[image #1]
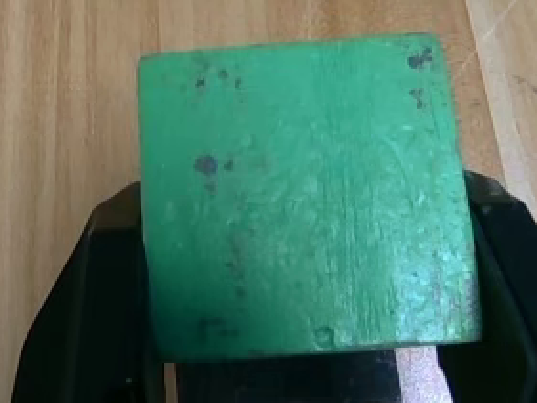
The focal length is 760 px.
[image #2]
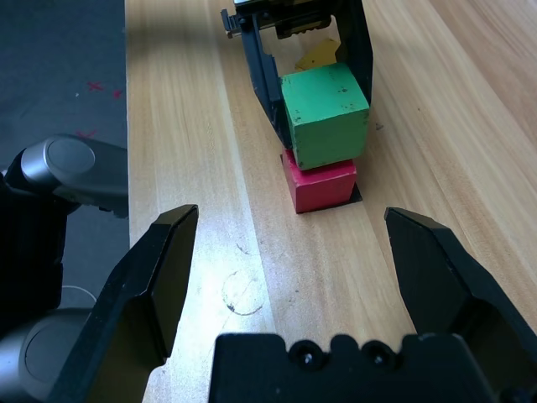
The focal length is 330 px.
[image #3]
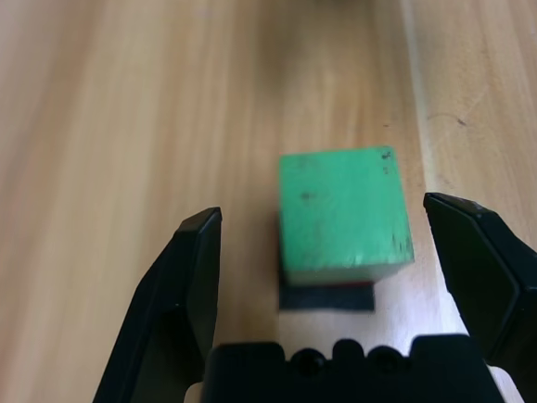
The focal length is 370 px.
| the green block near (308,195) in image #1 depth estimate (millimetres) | 104 |
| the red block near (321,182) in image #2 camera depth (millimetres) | 209 |
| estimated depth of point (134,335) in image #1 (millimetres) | 88 |
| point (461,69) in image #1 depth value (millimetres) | 194 |
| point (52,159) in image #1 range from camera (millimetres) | 188 |
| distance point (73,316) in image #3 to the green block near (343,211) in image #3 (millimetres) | 154 |
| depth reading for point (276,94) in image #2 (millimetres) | 189 |
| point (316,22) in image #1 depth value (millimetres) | 198 |
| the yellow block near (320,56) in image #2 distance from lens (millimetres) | 260 |
